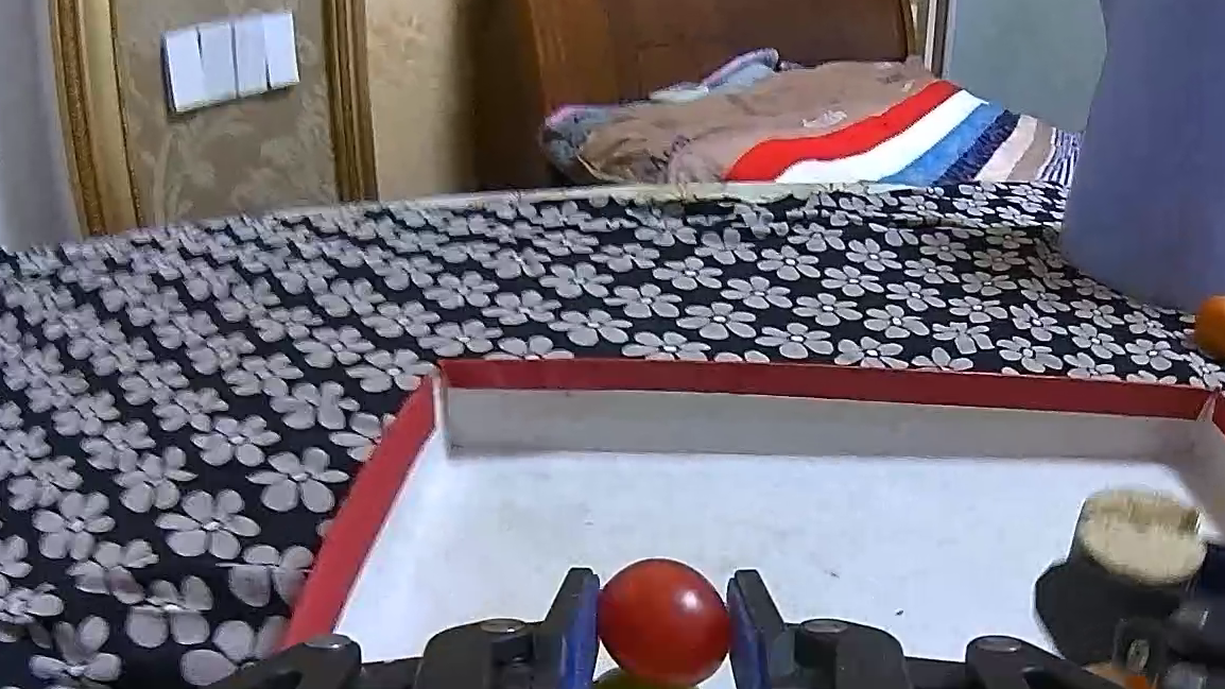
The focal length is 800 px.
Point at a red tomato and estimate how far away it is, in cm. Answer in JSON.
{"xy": [663, 621], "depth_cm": 13.3}
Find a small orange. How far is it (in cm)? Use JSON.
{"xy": [1223, 328], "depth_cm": 38.7}
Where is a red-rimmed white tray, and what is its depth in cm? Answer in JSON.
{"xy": [817, 385], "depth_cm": 27.8}
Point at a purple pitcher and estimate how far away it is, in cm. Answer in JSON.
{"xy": [1189, 138], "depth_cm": 42.0}
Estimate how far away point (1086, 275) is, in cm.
49.3
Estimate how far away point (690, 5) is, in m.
1.40
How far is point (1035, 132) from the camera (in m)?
1.95
